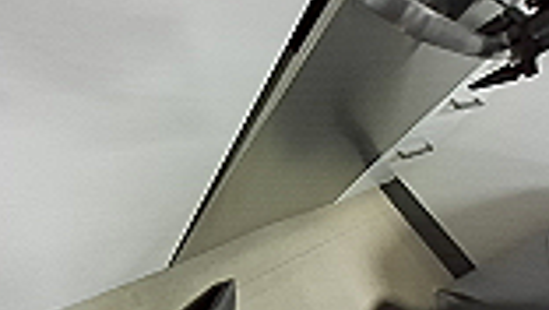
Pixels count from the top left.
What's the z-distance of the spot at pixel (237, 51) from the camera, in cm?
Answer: 32.8 centimeters
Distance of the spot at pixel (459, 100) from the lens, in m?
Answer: 0.961 meters
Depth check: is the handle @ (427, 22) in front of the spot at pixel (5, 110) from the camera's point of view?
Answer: No
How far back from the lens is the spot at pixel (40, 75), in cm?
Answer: 25.1 centimeters
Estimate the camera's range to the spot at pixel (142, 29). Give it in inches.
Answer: 10.3 inches
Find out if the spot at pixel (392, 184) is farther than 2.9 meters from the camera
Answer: No
